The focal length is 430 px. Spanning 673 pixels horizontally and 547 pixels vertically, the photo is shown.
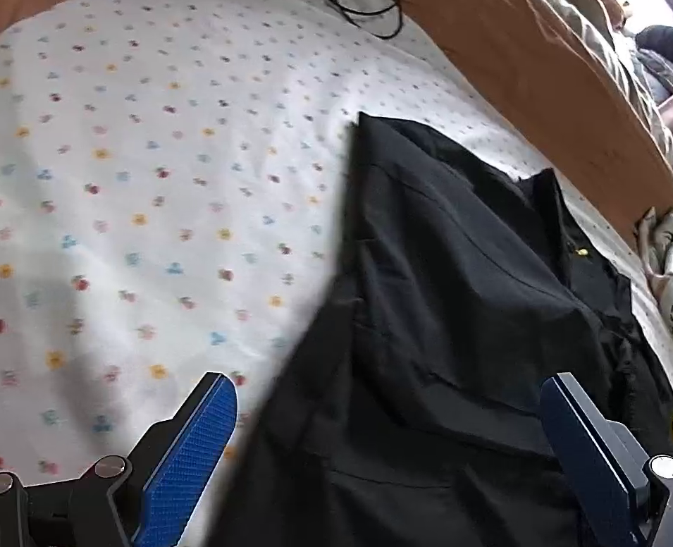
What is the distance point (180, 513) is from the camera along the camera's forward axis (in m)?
0.08

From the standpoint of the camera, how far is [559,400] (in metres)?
0.10

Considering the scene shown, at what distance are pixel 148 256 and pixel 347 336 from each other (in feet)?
0.35

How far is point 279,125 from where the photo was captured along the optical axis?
11.90 inches

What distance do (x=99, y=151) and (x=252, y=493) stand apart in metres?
0.18

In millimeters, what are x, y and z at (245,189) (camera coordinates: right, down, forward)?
(-56, -50, 255)

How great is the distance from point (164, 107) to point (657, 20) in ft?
8.11

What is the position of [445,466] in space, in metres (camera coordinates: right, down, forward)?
(0.060, 0.112, 0.226)

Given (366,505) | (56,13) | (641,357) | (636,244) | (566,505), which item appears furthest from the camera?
(636,244)

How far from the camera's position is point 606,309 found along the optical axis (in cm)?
44.3

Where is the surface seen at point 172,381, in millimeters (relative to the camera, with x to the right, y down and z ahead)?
(-72, 47, 176)

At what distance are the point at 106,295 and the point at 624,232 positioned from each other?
2.720 feet

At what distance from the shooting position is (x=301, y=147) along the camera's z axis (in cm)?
30.4

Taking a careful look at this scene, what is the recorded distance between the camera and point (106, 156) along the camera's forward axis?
20.5cm

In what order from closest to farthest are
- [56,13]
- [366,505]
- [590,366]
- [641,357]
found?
[366,505] → [56,13] → [590,366] → [641,357]

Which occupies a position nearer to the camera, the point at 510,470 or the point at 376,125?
the point at 510,470

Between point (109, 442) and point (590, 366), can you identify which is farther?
point (590, 366)

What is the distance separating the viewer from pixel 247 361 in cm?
20.3

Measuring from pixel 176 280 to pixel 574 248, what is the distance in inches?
18.35

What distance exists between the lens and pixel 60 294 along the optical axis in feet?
0.53

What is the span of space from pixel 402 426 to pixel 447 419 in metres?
0.03

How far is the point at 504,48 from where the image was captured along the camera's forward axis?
0.54 metres
